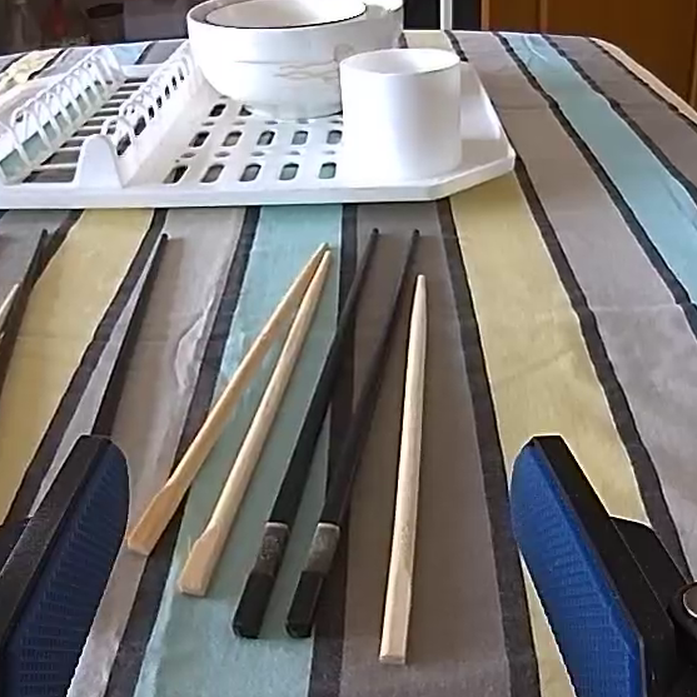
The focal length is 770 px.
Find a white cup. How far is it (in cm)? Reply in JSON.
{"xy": [402, 114], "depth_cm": 40.4}
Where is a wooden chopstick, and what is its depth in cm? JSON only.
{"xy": [404, 464], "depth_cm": 24.4}
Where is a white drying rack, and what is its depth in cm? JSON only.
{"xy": [195, 164], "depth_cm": 47.0}
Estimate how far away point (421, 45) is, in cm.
73.4
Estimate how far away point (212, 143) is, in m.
0.502
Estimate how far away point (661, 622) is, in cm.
7.1
